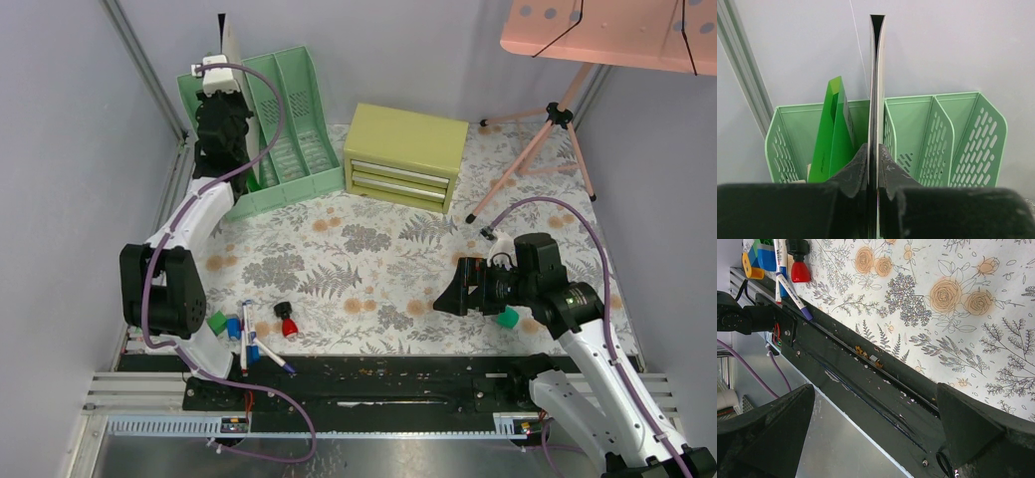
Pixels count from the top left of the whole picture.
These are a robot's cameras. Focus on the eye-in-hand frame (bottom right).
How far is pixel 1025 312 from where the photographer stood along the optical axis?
8.56 inches

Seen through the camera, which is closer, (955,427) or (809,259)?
(955,427)

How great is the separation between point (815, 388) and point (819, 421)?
0.081 meters

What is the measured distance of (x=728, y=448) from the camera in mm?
64

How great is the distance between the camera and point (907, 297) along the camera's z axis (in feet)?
0.986

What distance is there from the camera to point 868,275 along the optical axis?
33.8 centimetres

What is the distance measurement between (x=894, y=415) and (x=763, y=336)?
0.467 meters

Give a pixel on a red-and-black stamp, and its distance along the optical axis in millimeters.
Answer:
[799,270], 409 millimeters

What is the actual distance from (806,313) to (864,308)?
176mm

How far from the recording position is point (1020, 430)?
0.066 m

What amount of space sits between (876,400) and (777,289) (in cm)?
35.0

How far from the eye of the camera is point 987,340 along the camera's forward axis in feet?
0.803

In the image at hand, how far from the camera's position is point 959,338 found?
10.42 inches

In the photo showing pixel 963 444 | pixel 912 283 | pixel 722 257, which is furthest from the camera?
pixel 722 257

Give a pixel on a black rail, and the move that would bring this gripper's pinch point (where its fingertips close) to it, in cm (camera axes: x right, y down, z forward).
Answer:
(872, 373), offset (-0.6, 0.6, 21.6)

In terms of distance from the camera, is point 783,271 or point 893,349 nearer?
point 893,349

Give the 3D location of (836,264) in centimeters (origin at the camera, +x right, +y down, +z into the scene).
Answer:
(-7.0, -16.5, 37.9)

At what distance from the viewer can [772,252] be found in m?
0.469

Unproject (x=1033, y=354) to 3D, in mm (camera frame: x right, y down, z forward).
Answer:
(162, -4, 219)
